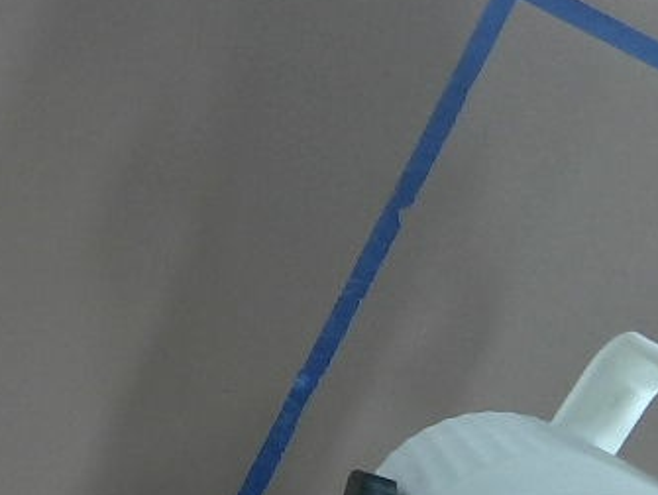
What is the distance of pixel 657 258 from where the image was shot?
38.2 cm

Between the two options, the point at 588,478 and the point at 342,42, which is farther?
the point at 342,42

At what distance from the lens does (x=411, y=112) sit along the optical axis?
0.378 m

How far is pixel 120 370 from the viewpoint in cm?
38.2

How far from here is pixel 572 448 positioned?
175 millimetres

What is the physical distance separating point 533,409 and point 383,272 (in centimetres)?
8.7

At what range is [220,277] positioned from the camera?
0.380 m

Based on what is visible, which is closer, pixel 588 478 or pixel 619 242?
pixel 588 478

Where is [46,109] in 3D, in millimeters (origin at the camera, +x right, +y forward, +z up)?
(-115, 376, 56)

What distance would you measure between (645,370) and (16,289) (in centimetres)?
25.9

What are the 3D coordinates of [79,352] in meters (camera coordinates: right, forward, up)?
(-0.104, 0.381, -0.044)

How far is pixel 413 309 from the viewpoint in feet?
1.254

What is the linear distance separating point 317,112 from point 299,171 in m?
0.025

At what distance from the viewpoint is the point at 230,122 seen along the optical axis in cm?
37.7

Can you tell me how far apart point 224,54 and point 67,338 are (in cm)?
13.4

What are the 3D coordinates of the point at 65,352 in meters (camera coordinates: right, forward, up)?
(-0.110, 0.381, -0.044)

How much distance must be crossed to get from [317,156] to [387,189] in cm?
3.2

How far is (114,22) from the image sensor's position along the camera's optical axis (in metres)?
0.374

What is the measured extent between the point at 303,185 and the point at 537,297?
0.108 metres

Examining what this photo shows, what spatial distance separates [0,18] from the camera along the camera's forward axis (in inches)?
14.71
